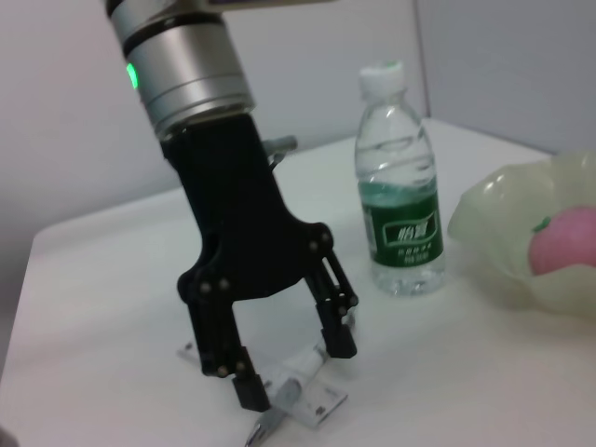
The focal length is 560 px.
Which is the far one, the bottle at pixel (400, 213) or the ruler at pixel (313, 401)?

The bottle.

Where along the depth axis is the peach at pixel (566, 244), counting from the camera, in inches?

About 15.1 in.

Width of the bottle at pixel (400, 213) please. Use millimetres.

About 58 mm.

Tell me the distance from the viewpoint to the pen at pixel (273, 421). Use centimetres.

About 34.5 cm.

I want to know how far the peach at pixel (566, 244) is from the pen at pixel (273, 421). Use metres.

About 0.226 m.

